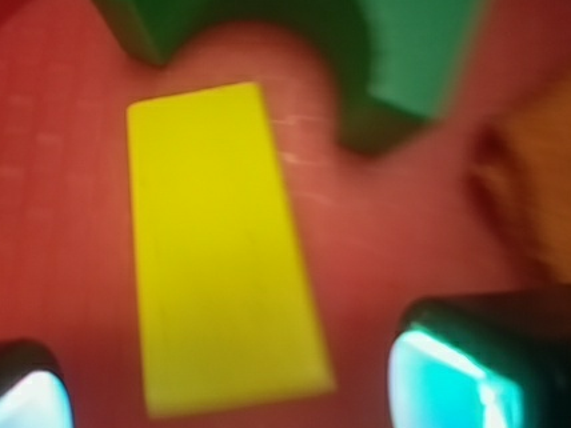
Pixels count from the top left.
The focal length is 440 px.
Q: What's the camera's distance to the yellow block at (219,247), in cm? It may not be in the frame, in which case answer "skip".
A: 7.5 cm
